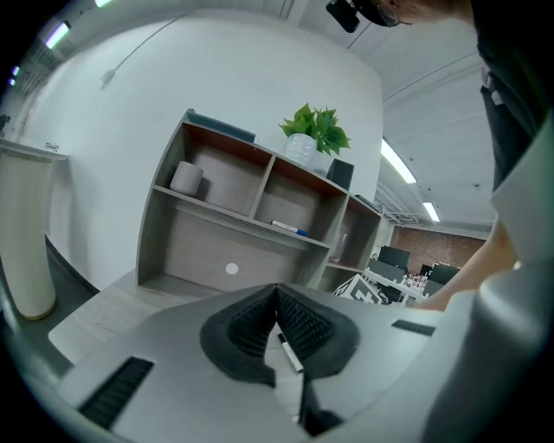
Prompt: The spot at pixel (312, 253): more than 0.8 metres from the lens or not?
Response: nope

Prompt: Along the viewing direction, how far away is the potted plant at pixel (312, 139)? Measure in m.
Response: 0.375 metres or so.

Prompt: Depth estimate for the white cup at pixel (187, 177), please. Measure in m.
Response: Looks like 0.328 metres.

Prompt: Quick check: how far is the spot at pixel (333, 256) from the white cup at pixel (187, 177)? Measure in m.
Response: They're about 0.633 metres apart.

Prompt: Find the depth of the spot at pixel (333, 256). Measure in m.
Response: About 0.549 metres.

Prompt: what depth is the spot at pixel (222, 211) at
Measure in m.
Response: 0.346 metres, roughly.

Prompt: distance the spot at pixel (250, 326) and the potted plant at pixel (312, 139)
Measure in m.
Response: ~0.471 metres

